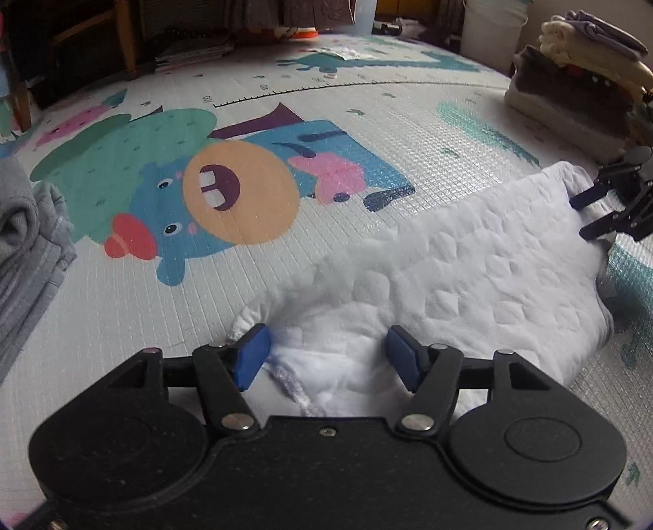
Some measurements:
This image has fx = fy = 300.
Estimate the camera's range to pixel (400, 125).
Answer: roughly 35.7 centimetres
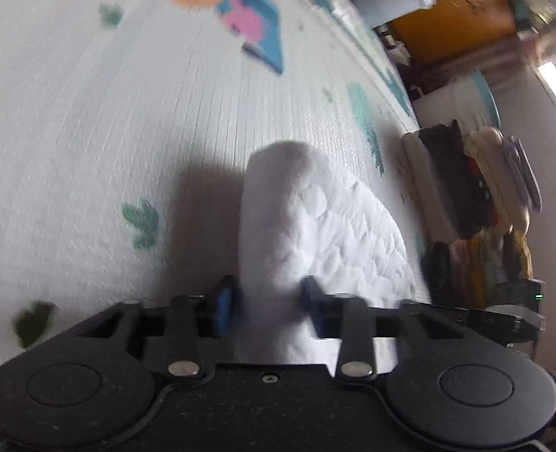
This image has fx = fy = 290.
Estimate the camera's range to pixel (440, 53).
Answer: roughly 143.1 centimetres
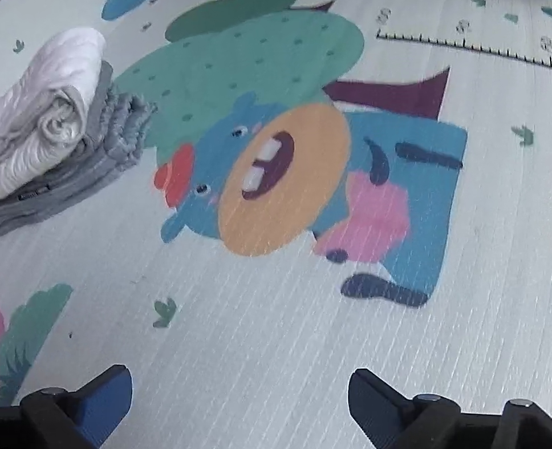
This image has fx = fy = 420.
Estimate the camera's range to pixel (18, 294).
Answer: roughly 36.8 centimetres
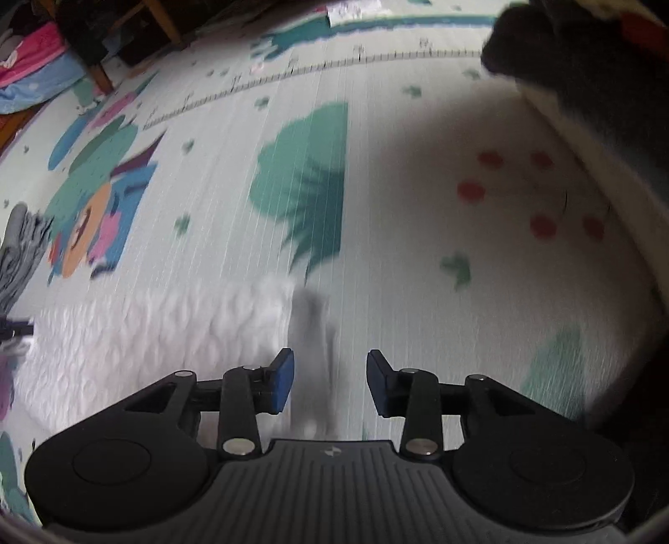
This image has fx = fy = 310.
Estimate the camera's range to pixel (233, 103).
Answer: roughly 37.0 centimetres
